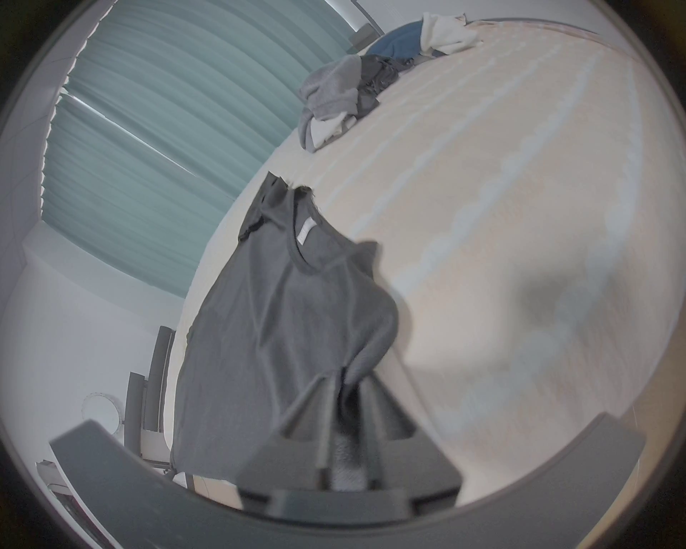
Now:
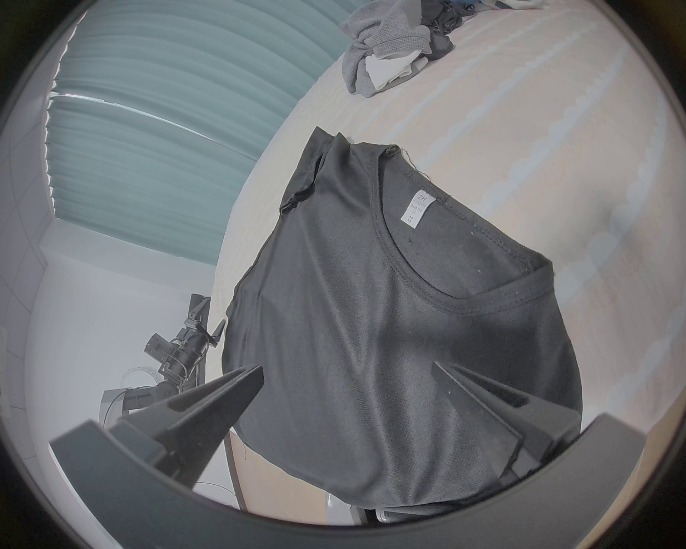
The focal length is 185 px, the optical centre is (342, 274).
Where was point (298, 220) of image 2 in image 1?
[248, 245]
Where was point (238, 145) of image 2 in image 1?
[219, 183]
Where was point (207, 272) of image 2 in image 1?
[176, 305]
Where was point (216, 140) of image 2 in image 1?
[200, 176]
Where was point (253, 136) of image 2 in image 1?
[233, 177]
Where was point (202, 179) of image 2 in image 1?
[182, 211]
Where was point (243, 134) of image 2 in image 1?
[225, 174]
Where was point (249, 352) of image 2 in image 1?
[198, 363]
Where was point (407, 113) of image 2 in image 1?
[326, 161]
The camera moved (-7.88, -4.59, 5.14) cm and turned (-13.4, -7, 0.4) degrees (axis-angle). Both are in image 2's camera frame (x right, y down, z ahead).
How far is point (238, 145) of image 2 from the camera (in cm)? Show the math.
In image 1: (219, 183)
Lens distortion: too large to triangulate
Estimated depth ≈ 119.5 cm
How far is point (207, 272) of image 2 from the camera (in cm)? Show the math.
In image 1: (176, 305)
Lens distortion: too large to triangulate
Estimated depth ≈ 223.4 cm
